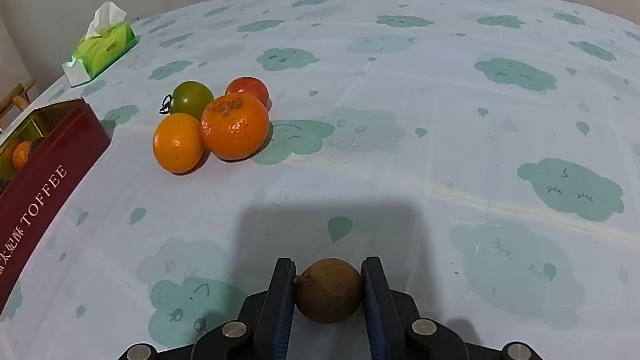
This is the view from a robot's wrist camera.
Query: Give your best guess for how wide the brown fruit at pixel (328, 289) is. Give it in inches.
Result: 1.0 in.
Query: The brown fruit at pixel (328, 289) vs the green fruit at pixel (190, 98), which is nearer the lens?
Result: The brown fruit.
Query: How far is the green fruit at pixel (190, 98) to the brown fruit at pixel (328, 289) (inches)?
Result: 7.0 in.
